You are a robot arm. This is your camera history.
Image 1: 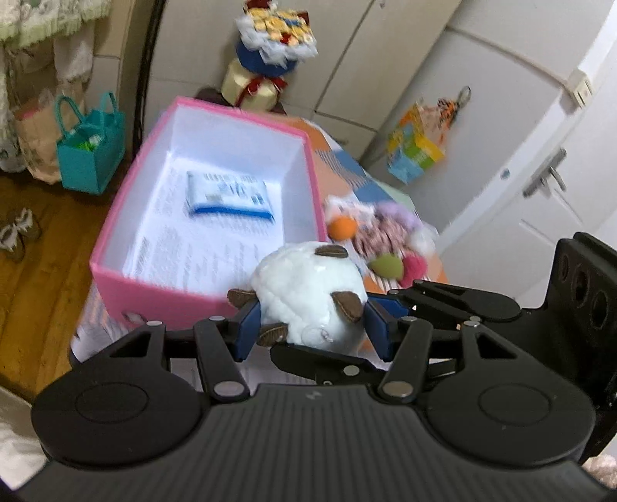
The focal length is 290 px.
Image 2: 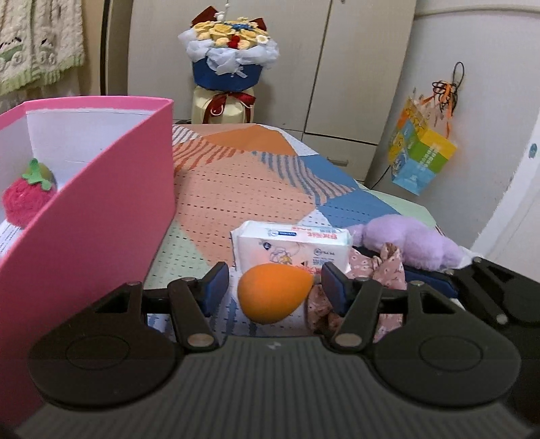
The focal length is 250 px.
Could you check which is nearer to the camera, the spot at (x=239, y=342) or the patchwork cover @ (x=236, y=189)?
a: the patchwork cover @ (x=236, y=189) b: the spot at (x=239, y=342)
b

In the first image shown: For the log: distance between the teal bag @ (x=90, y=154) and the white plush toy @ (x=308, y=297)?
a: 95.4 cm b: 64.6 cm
a

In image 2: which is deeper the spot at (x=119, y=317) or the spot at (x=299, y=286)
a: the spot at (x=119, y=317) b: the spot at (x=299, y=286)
b

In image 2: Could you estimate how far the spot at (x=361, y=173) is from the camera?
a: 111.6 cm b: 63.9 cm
a

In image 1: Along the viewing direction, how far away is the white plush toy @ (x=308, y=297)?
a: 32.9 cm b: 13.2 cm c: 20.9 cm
b

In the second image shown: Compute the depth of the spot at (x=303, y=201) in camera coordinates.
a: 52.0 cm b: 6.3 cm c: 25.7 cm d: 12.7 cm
c

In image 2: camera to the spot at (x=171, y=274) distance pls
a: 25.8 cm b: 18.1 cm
b

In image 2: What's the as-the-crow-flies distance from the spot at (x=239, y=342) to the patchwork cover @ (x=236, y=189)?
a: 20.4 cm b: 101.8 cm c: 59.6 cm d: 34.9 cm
a

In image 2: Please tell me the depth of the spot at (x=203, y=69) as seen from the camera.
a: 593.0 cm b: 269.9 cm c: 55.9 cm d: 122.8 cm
c

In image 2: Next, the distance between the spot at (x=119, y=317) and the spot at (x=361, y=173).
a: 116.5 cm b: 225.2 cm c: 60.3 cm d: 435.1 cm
a

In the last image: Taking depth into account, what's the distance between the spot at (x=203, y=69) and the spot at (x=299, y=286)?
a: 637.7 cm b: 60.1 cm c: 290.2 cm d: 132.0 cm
b

